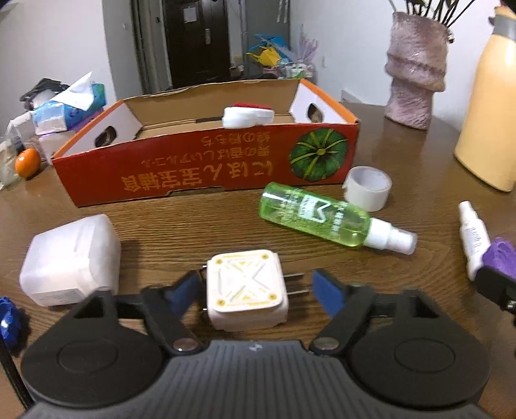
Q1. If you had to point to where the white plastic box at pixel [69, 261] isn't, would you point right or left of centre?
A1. Right

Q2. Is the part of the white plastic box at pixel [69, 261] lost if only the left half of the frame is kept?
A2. No

